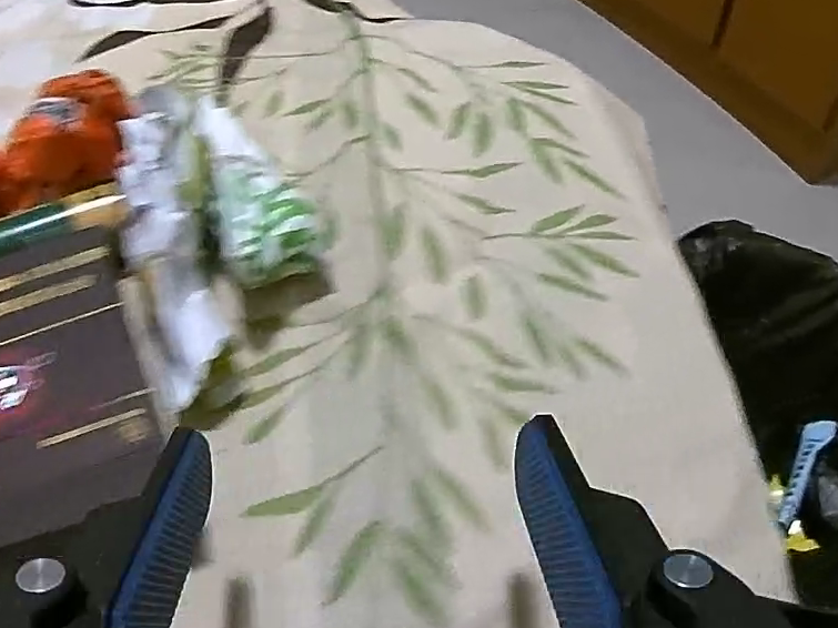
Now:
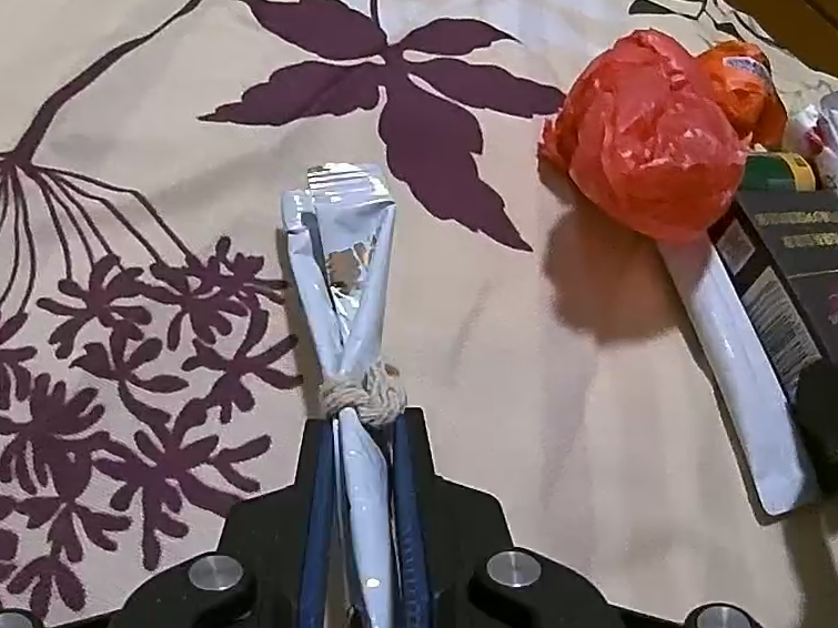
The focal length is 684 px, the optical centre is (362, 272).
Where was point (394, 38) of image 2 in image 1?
out of view
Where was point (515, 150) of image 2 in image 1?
out of view
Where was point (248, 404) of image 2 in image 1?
out of view
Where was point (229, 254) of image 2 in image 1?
out of view
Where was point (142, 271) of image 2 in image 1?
out of view
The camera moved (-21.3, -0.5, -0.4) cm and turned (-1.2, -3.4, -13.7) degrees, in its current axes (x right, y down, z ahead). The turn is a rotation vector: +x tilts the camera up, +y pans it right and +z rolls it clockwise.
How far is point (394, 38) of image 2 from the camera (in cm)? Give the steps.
Same point in image 1: out of view, so can't triangulate
Estimated depth ~ 23.7 cm
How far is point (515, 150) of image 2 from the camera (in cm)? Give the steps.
Same point in image 1: out of view, so can't triangulate
Estimated depth ~ 20.5 cm
